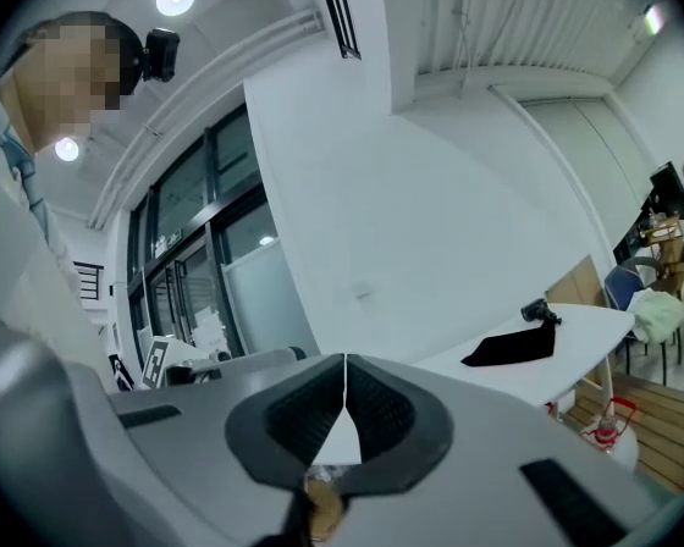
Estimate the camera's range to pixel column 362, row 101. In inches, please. 47.2in
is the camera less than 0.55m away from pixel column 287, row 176 No
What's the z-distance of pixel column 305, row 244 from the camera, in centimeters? 117.1cm
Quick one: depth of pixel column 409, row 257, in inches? 40.2in
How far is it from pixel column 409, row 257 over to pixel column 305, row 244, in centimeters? 64.9cm
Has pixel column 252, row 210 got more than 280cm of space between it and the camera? No
